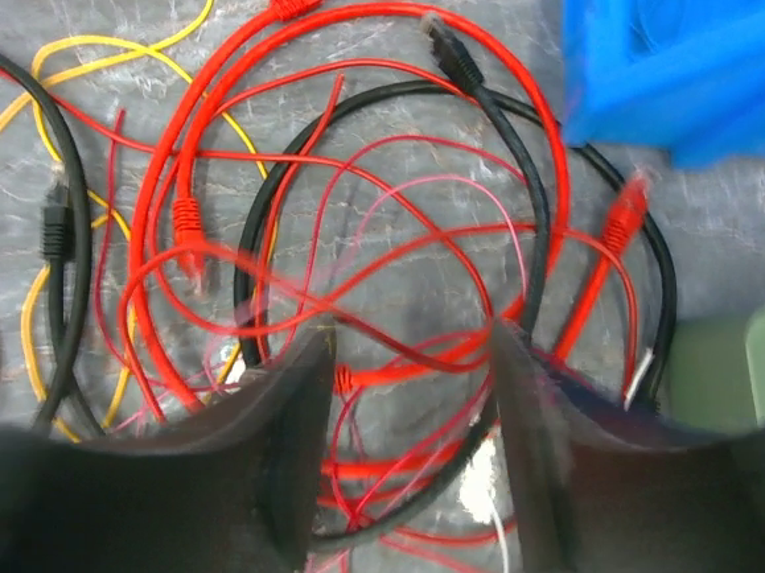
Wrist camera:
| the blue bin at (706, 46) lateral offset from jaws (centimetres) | 8.7 right |
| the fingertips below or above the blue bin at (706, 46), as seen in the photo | below |
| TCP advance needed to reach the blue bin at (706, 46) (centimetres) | 6.5 |
